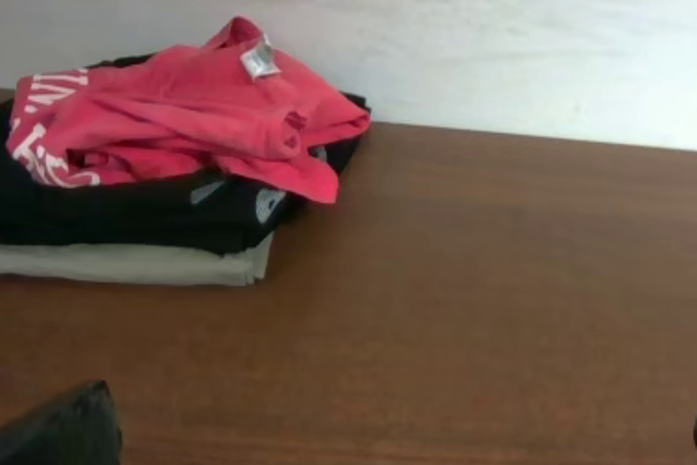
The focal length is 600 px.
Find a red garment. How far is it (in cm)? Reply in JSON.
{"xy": [172, 115], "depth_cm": 40.0}
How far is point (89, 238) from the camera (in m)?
0.379
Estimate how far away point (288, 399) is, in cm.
31.2
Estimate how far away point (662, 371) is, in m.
0.350
